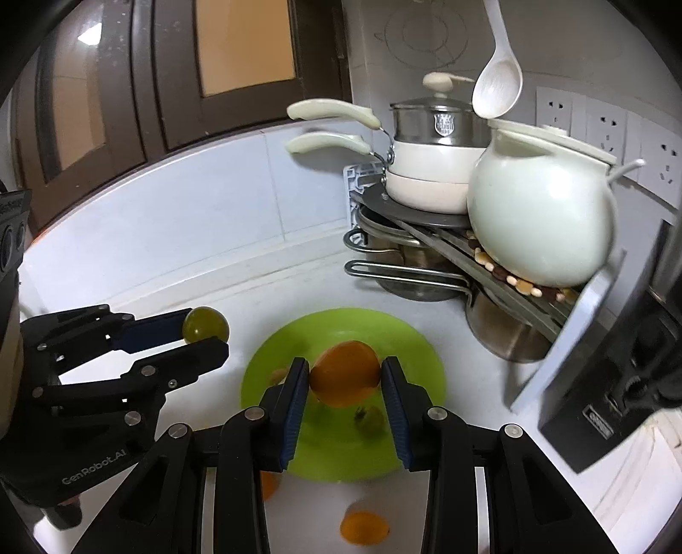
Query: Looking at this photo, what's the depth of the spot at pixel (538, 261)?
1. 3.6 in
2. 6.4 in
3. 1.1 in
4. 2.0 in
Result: 2
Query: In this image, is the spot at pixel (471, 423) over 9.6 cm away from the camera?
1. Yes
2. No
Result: 1
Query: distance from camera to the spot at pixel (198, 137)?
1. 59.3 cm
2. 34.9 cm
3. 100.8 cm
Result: 2
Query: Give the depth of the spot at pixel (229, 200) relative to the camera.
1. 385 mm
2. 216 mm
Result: 1
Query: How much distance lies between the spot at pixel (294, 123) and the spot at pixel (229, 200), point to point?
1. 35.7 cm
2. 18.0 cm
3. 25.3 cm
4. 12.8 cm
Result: 2
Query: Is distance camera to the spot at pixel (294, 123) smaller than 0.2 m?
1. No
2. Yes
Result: 1
